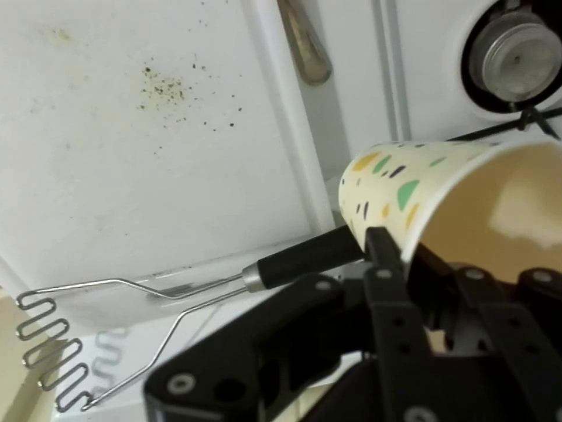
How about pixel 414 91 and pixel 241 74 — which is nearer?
pixel 241 74

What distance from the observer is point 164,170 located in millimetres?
323

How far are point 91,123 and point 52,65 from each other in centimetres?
4.1

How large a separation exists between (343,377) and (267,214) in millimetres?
263

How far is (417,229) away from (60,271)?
0.33 m

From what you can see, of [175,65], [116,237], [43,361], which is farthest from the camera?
[43,361]

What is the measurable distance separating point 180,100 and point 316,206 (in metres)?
0.13

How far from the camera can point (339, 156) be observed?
0.38m

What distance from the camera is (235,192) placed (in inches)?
13.22

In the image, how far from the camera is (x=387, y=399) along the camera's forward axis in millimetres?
72

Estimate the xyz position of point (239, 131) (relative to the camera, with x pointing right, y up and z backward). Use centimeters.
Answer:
(-2.9, 5.6, -30.7)

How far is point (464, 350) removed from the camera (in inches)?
3.85

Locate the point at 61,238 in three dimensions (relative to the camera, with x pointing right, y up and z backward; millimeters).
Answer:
(-174, -22, -356)

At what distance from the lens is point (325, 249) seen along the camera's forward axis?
1.152 feet

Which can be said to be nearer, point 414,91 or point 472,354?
point 472,354

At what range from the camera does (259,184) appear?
33.3cm

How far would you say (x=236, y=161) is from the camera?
1.052 feet

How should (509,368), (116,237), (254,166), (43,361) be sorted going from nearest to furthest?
(509,368)
(254,166)
(116,237)
(43,361)

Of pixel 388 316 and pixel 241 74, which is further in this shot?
pixel 241 74

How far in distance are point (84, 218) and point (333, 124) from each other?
0.21 metres

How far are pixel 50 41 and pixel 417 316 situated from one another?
10.81 inches

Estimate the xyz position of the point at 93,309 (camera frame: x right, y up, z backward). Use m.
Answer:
(-0.169, -0.090, -0.403)

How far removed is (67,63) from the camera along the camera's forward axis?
279mm
